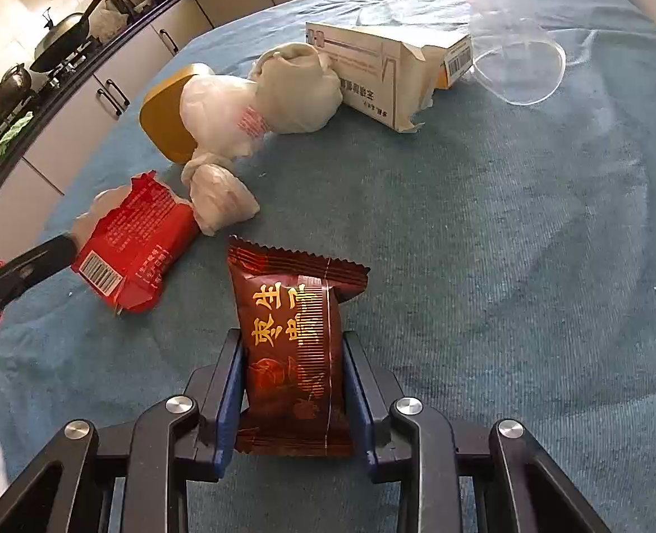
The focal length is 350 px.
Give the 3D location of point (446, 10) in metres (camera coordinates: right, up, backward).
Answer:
(0.124, 0.244, -0.253)

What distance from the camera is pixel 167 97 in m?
0.20

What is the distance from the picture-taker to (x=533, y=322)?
4.34 inches

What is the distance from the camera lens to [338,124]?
20.2 centimetres

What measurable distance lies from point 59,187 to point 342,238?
1.01 m

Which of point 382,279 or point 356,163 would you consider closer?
point 382,279

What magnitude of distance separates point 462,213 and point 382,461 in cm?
11.1

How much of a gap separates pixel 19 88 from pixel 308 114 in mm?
1197

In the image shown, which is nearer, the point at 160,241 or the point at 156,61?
the point at 160,241

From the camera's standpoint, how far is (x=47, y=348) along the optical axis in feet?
0.62

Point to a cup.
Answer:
[509, 37]

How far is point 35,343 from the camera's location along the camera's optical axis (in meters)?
0.20

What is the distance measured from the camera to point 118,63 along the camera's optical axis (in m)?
0.89

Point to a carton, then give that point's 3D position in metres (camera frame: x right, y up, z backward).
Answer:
(386,70), at (0.032, 0.097, -0.152)

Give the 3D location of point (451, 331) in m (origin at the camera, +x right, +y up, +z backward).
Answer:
(0.046, -0.024, -0.120)

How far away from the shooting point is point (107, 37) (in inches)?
43.16

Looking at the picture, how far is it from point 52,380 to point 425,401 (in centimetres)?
23.0

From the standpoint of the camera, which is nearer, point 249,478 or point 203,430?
point 203,430

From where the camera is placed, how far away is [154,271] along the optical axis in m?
0.17
